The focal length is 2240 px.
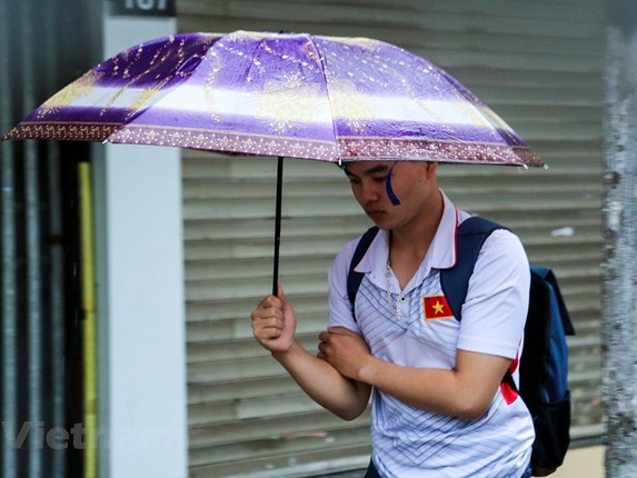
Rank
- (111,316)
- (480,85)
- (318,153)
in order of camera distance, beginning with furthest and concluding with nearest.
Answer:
1. (480,85)
2. (111,316)
3. (318,153)

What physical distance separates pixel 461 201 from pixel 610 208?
8.53 metres

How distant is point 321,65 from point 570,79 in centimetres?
826

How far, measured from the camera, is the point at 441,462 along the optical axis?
5.46 m

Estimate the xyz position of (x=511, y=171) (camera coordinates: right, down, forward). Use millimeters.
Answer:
(1102, -383, 12779)

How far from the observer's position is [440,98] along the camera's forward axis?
5.45 metres

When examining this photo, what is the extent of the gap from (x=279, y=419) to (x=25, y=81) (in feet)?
8.05

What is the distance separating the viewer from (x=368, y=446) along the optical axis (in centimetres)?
1191

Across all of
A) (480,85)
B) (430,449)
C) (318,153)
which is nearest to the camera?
(318,153)

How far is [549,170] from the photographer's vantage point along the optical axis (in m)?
13.1

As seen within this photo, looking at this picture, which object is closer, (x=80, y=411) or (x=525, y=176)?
(x=80, y=411)

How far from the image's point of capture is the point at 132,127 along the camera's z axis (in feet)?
15.9

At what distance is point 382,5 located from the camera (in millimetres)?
11804

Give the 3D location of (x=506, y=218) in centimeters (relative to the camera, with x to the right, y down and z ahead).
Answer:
(107, -12, 1280)

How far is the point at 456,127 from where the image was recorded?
17.1 feet

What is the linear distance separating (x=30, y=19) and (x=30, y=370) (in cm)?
157

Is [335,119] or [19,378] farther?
[19,378]

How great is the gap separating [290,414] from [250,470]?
1.26ft

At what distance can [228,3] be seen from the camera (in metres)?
10.9

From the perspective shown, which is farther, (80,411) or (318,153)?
(80,411)

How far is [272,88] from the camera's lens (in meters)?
5.00

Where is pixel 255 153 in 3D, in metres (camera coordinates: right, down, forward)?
(-0.13, -0.18, 4.74)

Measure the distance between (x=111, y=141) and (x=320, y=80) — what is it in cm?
52
